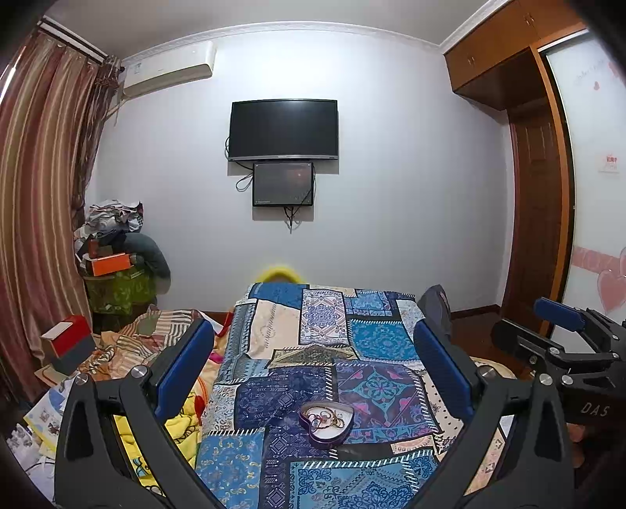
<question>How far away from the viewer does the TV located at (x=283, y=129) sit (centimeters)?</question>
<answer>143.0</answer>
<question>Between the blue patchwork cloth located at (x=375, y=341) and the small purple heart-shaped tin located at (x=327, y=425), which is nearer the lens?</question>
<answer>small purple heart-shaped tin</answer>
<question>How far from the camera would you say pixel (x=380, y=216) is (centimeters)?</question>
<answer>165.7</answer>
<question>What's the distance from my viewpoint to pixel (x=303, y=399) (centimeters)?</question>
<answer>42.1</answer>
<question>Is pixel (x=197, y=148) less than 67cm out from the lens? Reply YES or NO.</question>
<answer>NO</answer>
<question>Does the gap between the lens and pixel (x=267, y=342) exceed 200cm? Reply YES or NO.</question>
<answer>NO</answer>
